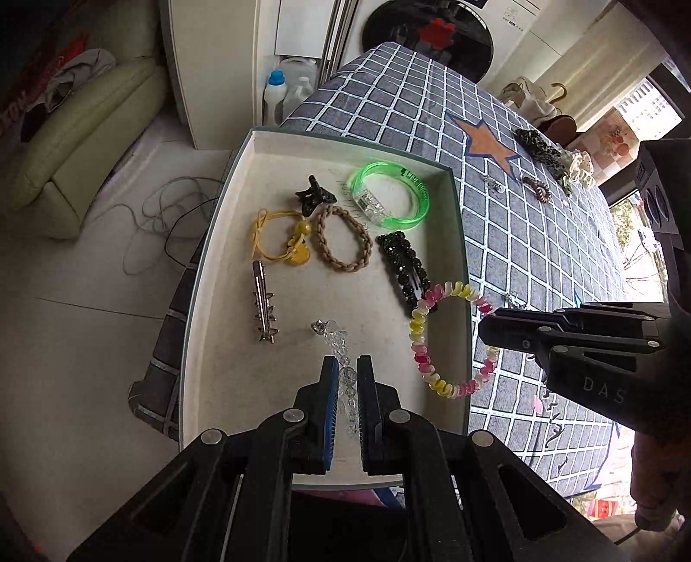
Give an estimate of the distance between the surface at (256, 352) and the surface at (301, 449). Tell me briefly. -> Around 13.7 cm, point to point.
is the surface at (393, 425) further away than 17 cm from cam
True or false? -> false
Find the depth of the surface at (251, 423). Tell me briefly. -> Around 17.9 cm.
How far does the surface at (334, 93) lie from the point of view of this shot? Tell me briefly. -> 30.1 cm, roughly.
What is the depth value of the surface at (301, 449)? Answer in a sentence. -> That's 7.0 cm.
